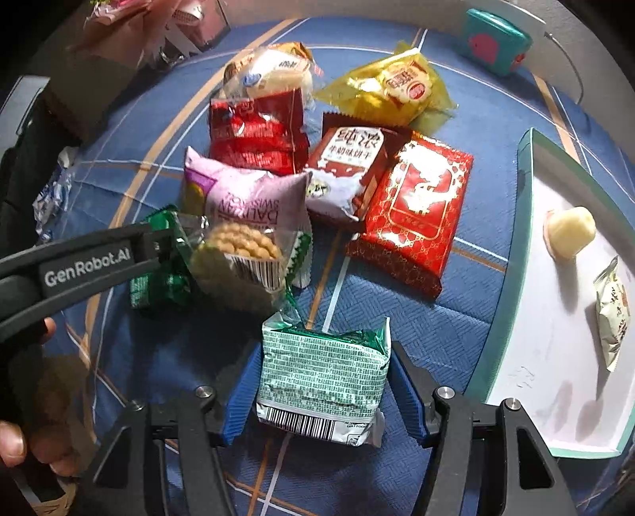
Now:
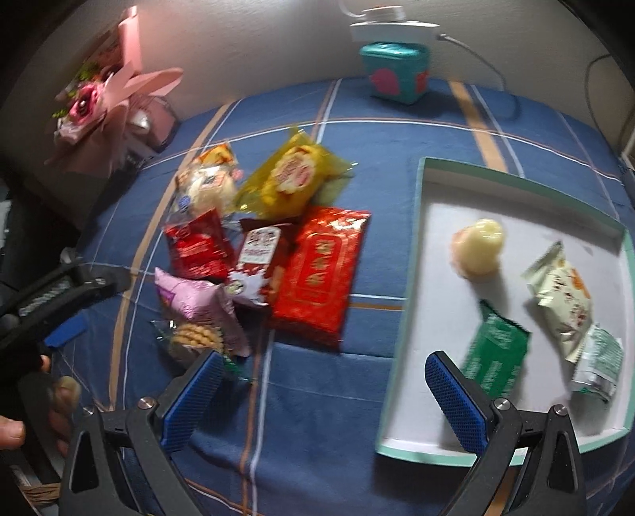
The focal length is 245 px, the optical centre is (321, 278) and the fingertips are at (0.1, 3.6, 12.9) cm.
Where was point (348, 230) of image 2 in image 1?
[456, 166]
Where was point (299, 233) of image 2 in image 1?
[398, 150]
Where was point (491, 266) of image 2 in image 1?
[574, 255]
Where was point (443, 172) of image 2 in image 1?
[542, 150]
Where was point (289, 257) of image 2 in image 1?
[385, 172]
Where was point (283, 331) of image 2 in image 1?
[361, 261]
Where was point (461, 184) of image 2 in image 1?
[553, 168]
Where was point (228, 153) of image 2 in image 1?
[304, 52]
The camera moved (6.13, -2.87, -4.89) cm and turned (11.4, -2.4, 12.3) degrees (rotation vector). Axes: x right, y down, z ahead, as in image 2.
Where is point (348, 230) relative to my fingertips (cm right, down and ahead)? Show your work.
Match in image 1: (456, 166)
Lens distortion: too large to triangulate
Estimated depth ≈ 19.7 cm
Right of the camera = (x - centre x) · depth / focal length = (348 - 321) · 19.7 / 245 = 2.2 cm
Down from the camera = (y - centre y) · depth / focal length = (230 - 278) · 19.7 / 245 = -3.9 cm
From the fingertips = (right, down, depth) - fingertips = (2.2, -3.9, 19.7) - (0.1, 3.6, 12.9) = (2.1, -7.5, 6.8) cm
Would the fingertips close on that exact spot? no
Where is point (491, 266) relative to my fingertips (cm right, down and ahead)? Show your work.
Match in image 1: (574, 255)
Lens distortion: too large to triangulate
Estimated depth ≈ 15.1 cm
Right of the camera ≈ 12.7 cm
Down from the camera ≈ -1.0 cm
From the fingertips = (right, down, depth) - fingertips = (12.7, -1.0, 15.1) - (0.1, 3.6, 12.9) = (12.6, -4.6, 2.2) cm
Would the fingertips close on that exact spot? no
